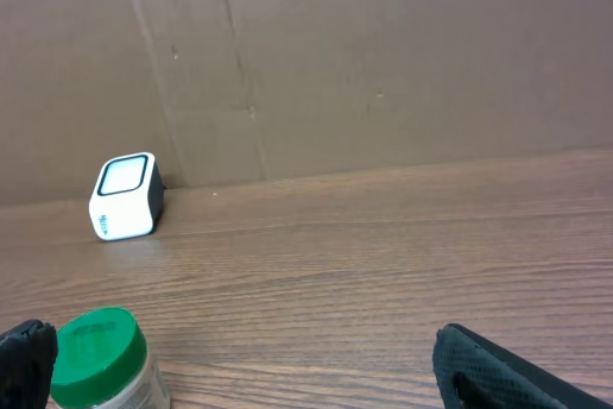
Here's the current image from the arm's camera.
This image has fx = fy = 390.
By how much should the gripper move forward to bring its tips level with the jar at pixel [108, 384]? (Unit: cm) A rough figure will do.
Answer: 9 centimeters
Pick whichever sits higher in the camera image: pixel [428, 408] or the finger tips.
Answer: The finger tips
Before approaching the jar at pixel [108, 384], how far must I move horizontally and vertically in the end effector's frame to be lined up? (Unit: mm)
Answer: Left 88 millimeters / down 129 millimeters
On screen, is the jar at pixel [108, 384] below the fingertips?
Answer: Yes
